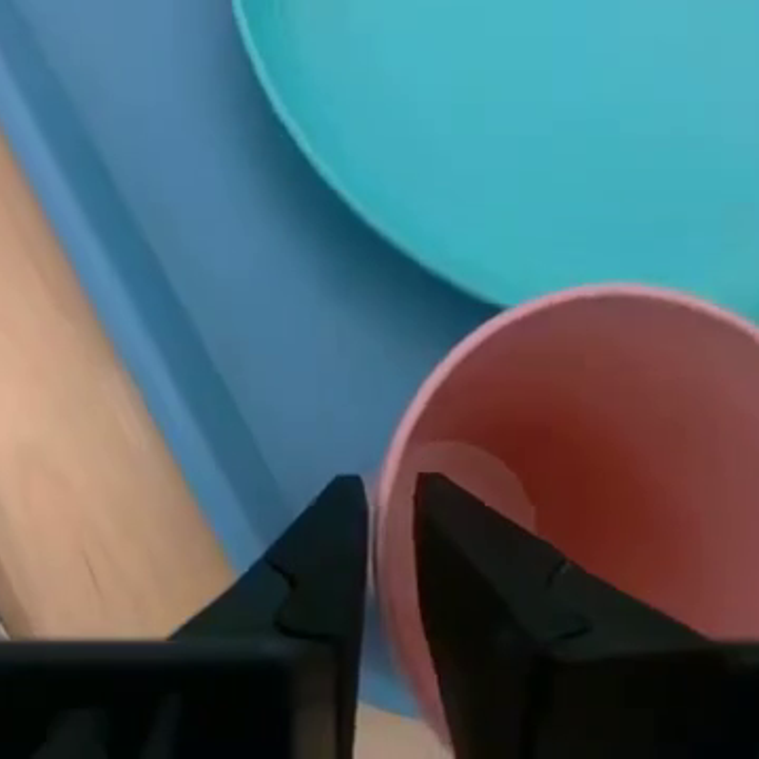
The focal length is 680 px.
Can you see if the cup is left of the fingertips? (yes/no)
no
Can you see if the tray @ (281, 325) is left of the fingertips? (yes/no)
yes
what's the forward distance to the cup from the fingertips along the gripper's axis
approximately 1.0 inches
Looking down the gripper's axis, how far ahead of the tips is the tray?
approximately 4.0 inches
